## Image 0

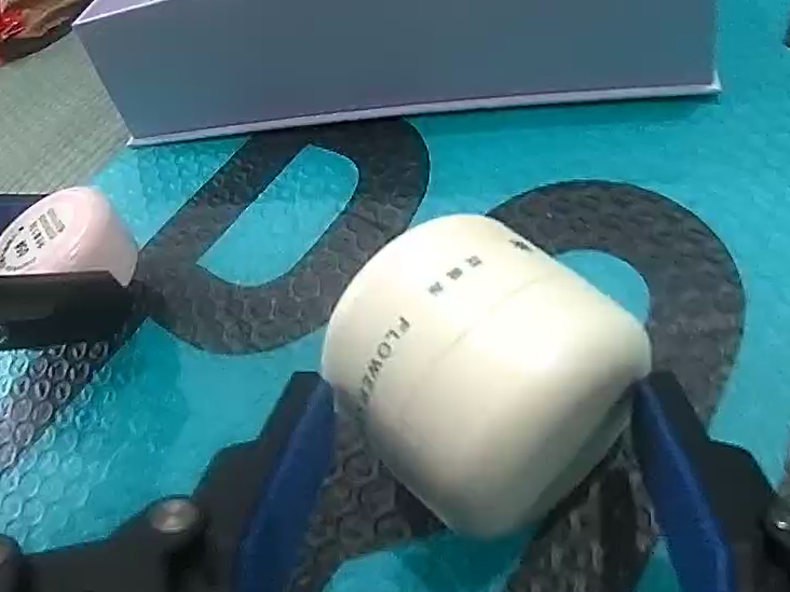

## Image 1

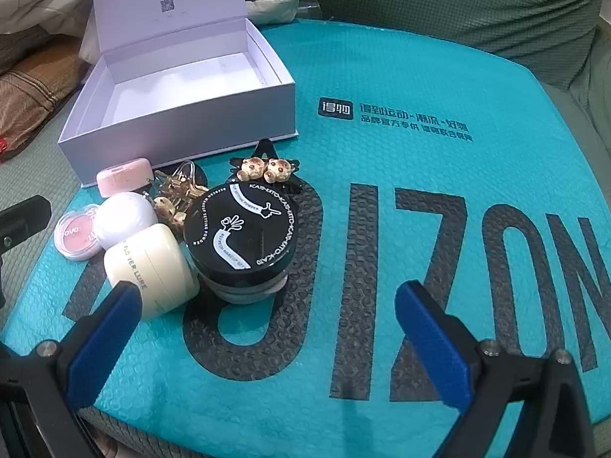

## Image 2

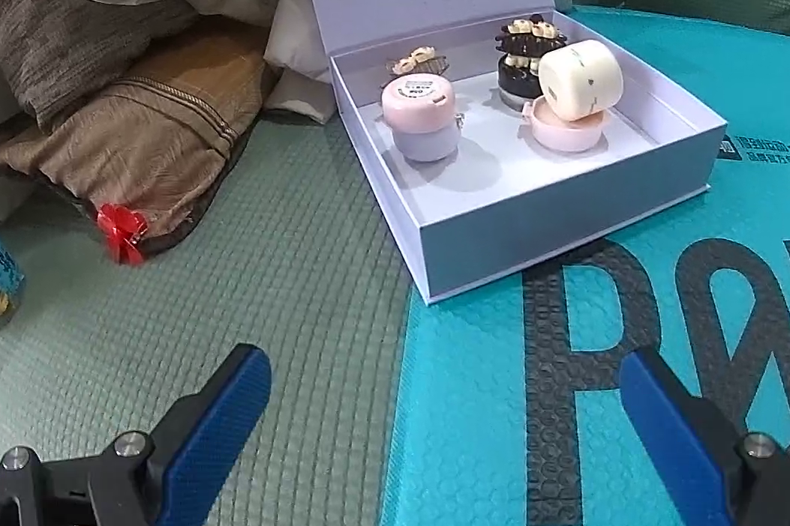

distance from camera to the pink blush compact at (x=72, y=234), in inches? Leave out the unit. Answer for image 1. 8.7
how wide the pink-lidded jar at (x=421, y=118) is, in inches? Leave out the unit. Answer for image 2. 1.9
